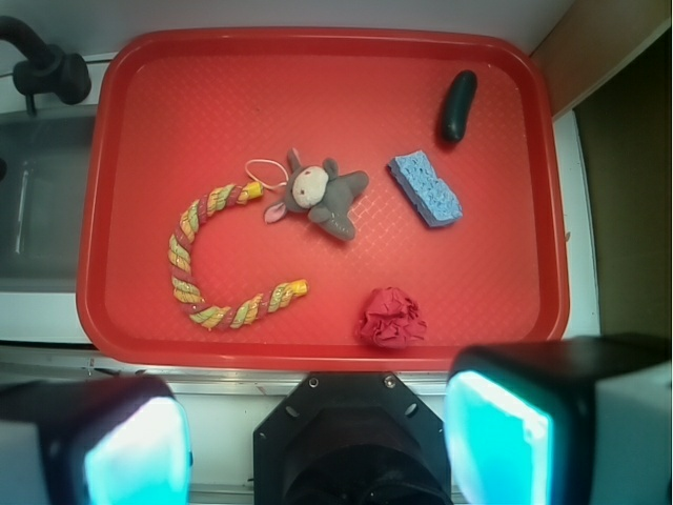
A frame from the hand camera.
Tell me how far into the scene the spot at pixel <106, 162> sits, measured from the camera. Give it in inches. Tell me briefly. It's about 11.8 inches away.
What's the z-distance of the spot at pixel <247, 295> from the camera in inches? Tell me briefly. It's about 11.7 inches away.
Judge whether the spot at pixel <192, 286> lies more than 15 inches away from the camera. (Y/N) N
From where the camera sits, does the spot at pixel <136, 356> lie nearer than the spot at pixel <245, 53>? (Y/N) Y
The spot at pixel <44, 169> — depth in inches? Tell me briefly. It's 12.3 inches away.
What's the camera depth reading for the spot at pixel <429, 134> in inches? Tell me briefly. It's 12.5 inches away.
Estimate the distance that separates the spot at pixel <192, 286> and the spot at pixel <429, 134>. Give it in inches. Tell me briefly. Best guess: 9.9 inches.
